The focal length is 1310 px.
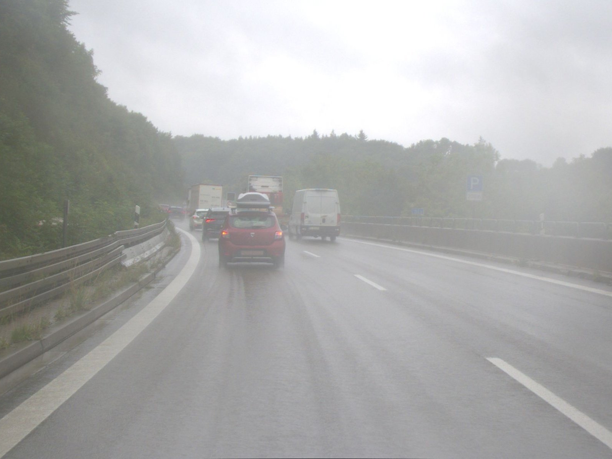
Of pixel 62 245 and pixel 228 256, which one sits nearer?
pixel 62 245

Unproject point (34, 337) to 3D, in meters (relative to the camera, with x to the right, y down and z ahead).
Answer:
(-2.82, 1.12, 13.66)

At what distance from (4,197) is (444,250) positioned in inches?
1039

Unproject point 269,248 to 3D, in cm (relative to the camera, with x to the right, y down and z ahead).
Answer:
(-91, 46, 3272)

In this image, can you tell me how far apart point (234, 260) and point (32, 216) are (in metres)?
7.95

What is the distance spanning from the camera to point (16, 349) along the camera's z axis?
12.8m

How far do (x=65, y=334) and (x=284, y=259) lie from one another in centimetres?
1808

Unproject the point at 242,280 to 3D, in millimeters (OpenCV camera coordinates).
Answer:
(-1598, 1269, 32870)

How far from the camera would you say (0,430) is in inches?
350

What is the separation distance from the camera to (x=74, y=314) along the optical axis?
16429 mm

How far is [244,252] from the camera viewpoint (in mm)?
32653

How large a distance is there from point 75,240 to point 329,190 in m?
40.3

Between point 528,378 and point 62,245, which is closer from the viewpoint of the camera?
point 528,378

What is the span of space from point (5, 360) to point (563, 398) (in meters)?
5.07

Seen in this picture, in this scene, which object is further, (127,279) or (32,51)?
(32,51)

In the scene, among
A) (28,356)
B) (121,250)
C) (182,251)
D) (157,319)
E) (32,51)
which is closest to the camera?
(28,356)

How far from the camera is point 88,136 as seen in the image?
70196 mm

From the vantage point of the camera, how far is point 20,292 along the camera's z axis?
16.7 m

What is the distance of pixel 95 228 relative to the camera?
23.4 m

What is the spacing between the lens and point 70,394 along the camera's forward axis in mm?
10756

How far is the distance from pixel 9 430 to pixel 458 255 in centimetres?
3486

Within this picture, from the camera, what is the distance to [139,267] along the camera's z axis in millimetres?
23838

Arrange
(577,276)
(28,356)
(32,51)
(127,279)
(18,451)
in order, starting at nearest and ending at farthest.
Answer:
(18,451)
(28,356)
(127,279)
(577,276)
(32,51)
